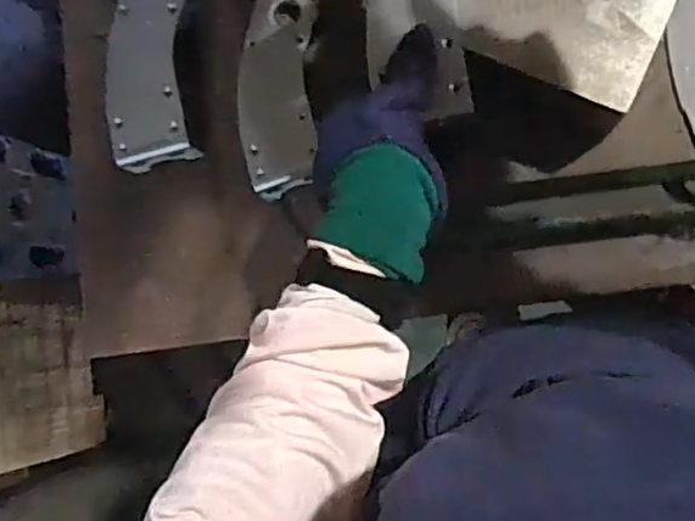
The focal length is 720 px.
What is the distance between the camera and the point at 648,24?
0.42 metres

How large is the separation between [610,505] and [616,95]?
27.0 centimetres

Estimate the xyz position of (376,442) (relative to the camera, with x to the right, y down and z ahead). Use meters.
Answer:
(0.018, 0.098, 0.397)

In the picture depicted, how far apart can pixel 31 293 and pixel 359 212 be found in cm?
83.4

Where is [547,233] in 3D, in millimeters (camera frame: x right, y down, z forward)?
(154, -21, 534)

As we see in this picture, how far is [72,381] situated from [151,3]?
777 millimetres

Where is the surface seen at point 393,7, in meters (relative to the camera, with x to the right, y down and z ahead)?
(0.031, -0.160, 0.442)

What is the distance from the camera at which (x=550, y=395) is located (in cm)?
33.7

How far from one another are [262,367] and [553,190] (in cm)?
26.5

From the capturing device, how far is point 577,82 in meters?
0.43

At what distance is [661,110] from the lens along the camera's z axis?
1.605 feet

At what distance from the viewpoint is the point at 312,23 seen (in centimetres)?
58.8

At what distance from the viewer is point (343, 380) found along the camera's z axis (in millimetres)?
381

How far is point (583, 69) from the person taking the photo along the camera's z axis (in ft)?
1.40

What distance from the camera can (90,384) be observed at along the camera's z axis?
48.58 inches

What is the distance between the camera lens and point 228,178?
60.3cm

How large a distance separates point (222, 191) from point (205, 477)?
295 mm

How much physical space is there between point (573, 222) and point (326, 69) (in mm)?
234
